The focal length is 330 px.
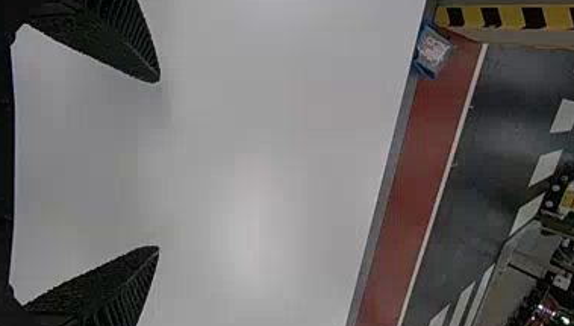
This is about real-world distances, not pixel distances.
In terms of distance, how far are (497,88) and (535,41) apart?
1.118 m

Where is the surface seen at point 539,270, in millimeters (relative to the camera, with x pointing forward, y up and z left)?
(7265, -2423, -5698)

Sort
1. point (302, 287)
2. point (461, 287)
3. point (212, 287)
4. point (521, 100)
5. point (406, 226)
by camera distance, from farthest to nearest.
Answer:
1. point (461, 287)
2. point (521, 100)
3. point (406, 226)
4. point (302, 287)
5. point (212, 287)

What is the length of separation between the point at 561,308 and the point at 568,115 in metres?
6.207

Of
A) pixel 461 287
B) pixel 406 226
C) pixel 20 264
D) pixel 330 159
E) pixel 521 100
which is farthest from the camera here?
pixel 461 287

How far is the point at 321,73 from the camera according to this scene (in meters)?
0.325

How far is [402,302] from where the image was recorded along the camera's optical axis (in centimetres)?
287.4

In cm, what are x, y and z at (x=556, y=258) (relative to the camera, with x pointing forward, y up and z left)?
(873.7, -258.6, -730.6)

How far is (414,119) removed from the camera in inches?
84.61

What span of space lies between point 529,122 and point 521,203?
201.6 cm

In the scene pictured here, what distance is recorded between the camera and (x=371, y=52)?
0.365m

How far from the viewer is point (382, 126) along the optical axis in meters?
0.426

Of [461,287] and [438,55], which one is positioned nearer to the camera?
[438,55]

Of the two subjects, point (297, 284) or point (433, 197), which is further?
point (433, 197)

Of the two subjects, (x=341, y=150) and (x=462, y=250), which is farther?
(x=462, y=250)

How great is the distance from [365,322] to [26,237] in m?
2.970

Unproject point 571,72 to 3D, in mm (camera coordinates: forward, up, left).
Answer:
(4890, 1379, -4313)

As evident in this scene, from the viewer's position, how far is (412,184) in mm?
2418

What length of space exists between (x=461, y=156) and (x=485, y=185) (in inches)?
42.62

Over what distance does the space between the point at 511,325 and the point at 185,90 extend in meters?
10.704

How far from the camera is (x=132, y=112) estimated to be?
22.2 centimetres

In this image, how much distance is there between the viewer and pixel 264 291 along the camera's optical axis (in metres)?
0.376

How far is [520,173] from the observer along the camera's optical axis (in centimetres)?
466.1
